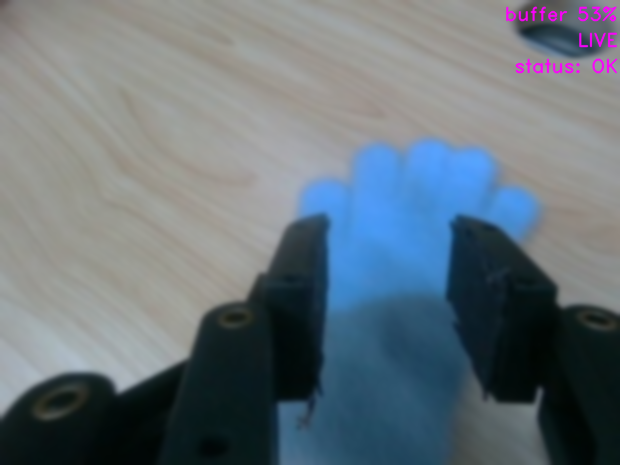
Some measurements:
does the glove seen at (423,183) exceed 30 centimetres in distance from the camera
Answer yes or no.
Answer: No
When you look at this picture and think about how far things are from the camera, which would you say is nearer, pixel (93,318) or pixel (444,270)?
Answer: Pixel (444,270)
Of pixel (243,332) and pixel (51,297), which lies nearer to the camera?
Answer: Pixel (243,332)
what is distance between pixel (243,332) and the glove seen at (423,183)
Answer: 10.8 centimetres
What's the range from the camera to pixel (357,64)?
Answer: 20.6 centimetres
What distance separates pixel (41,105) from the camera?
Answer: 22.6 centimetres
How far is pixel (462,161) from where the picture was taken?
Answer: 15.6 centimetres
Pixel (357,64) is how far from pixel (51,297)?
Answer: 16.7 centimetres
